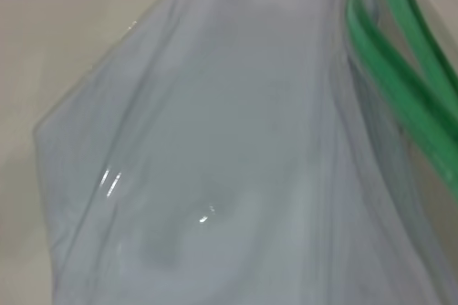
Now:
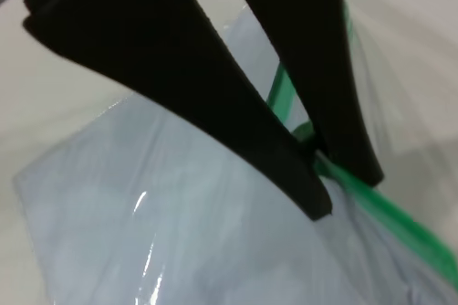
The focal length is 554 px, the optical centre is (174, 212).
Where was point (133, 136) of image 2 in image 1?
[113, 138]
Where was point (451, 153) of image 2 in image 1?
[445, 24]
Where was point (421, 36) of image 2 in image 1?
out of view
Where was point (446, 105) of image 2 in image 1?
out of view
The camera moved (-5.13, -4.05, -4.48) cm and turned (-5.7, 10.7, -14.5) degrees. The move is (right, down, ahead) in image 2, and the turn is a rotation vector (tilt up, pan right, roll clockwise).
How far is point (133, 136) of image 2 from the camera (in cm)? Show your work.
Match in image 1: (113, 138)
Lens distortion: small
With the camera's turn undone = (113, 138) rotated by (5.7, -10.7, 14.5) degrees = (33, 50)
Parallax in x = 33 - 133 = -100 px
Pixels from centre = 33 - 174 = -141 px
Depth = (focal length · move right - pixels from centre · move ahead) / parallax = (554 · (-5.13) - (-141) · (-4.48)) / (-100) = (-2842.02 - 631.68) / (-100) = -3473.7 / (-100) = 34.7 cm
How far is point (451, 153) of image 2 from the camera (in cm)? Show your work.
Match in image 1: (445, 24)
Lens distortion: small
With the camera's turn undone = (445, 24) rotated by (5.7, -10.7, 14.5) degrees = (376, 37)
Parallax in y = 37 - 153 = -116 px
Pixels from centre = 37 - 212 = -175 px
Depth = (focal length · move down - pixels from centre · move ahead) / parallax = (554 · (-4.05) - (-175) · (-4.48)) / (-116) = (-2243.7 - 784) / (-116) = -3027.7 / (-116) = 26.1 cm
